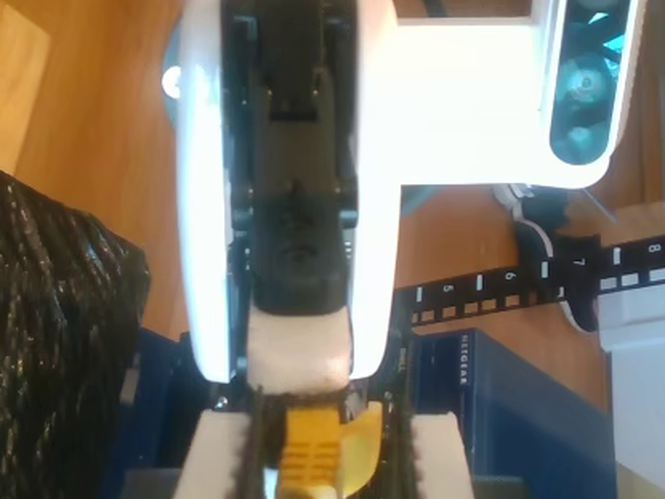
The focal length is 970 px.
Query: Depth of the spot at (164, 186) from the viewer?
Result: 2.100 m
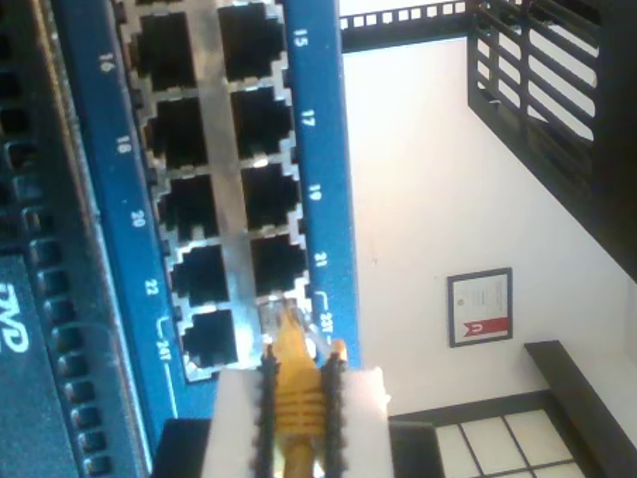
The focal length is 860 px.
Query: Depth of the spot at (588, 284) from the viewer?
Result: 3.896 m
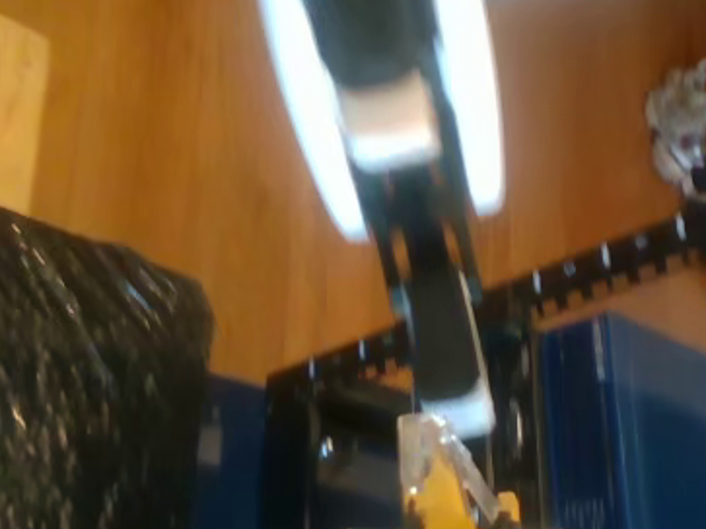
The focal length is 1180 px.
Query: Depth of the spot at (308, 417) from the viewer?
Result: 0.739 m
